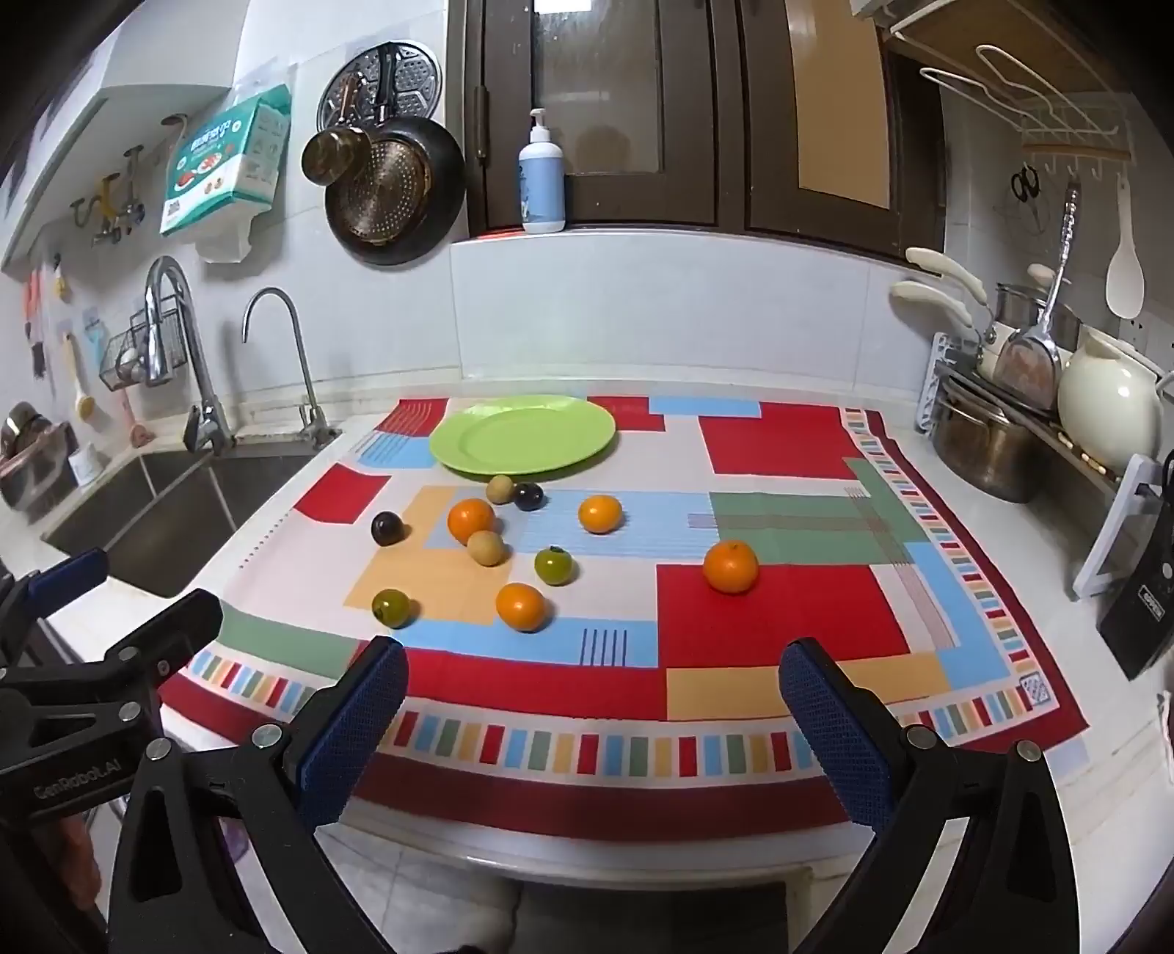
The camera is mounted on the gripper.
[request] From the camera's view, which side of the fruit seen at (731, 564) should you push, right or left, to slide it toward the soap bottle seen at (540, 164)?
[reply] right
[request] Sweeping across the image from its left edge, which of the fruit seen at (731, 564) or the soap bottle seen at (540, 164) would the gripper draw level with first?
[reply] the soap bottle
